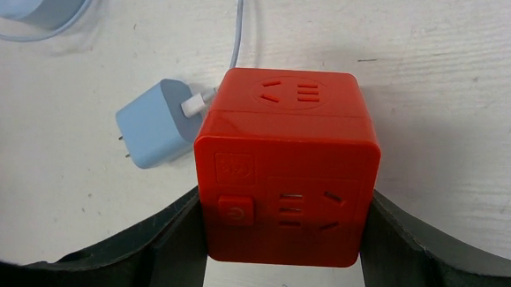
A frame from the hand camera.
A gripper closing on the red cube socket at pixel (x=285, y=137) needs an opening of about 5.8 cm.
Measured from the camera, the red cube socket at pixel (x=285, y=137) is 10.6 cm away.
